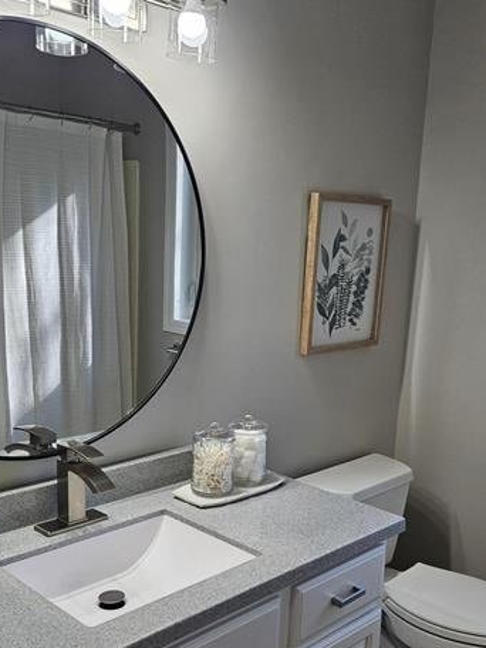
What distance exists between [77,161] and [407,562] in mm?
1965

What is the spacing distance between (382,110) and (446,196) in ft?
1.27

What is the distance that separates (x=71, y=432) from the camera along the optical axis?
169 cm

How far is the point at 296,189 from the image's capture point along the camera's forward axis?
2198 millimetres

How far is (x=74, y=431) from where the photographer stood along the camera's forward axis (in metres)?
1.69

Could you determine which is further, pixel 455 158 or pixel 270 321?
pixel 455 158

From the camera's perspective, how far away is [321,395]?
7.89ft

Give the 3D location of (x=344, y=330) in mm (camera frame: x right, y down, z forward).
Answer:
(335, 24, 2427)

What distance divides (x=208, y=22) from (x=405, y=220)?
3.75 feet

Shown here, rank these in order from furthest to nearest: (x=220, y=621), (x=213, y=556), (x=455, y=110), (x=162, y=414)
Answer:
(x=455, y=110), (x=162, y=414), (x=213, y=556), (x=220, y=621)

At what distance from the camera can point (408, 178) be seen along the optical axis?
2.63 metres

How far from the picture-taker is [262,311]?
215cm

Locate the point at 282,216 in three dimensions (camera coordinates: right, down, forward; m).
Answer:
(0.11, -0.31, 2.16)

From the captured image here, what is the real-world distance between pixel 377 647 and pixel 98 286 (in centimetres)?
111

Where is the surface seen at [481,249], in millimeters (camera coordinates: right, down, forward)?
(811, -250, 2529)

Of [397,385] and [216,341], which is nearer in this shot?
[216,341]

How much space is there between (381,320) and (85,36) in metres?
1.40

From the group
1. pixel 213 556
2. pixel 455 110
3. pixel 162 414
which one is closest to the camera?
pixel 213 556

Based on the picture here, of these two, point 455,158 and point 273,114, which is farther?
point 455,158

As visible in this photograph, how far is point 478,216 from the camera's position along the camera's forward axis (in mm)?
2531

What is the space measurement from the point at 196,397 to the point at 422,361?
3.47 ft

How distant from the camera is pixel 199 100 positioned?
1.89 metres

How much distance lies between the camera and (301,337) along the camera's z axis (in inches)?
89.7
